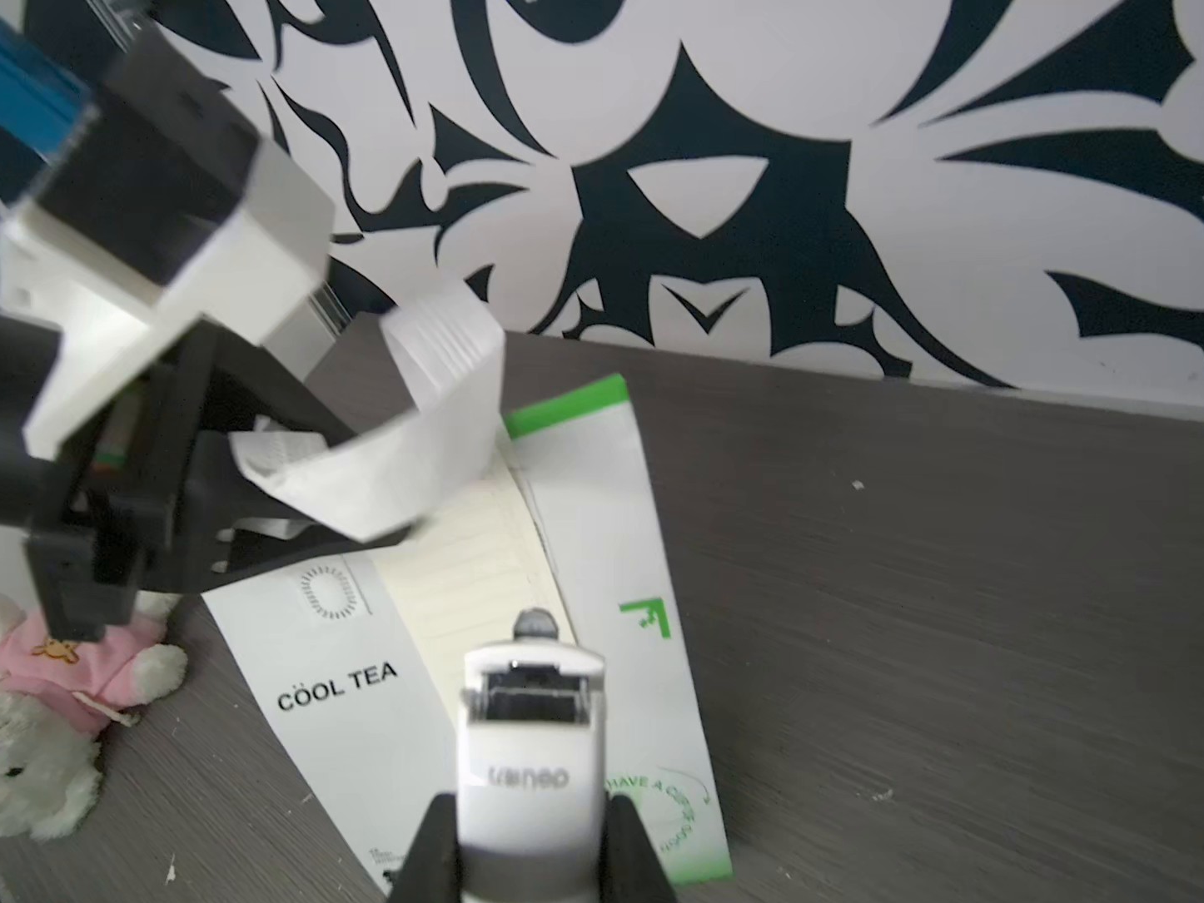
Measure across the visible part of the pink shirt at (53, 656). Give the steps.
True size ≈ 12.5 cm
Endpoints: (0, 641), (132, 680)
Size in pixels = √((132 − 0)² + (680 − 641)²) = 138 px
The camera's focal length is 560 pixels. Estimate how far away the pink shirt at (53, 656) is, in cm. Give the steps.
Distance from the camera = focal length × true size / size in pixels = 560 × 12.5 / 138 = 50.7 cm
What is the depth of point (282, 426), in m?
0.189
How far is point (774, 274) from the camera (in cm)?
48.6
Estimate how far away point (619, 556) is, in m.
0.214
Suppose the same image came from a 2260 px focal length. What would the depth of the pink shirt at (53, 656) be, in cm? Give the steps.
Distance from the camera = focal length × true size / size in pixels = 2260 × 12.5 / 138 = 204.7 cm
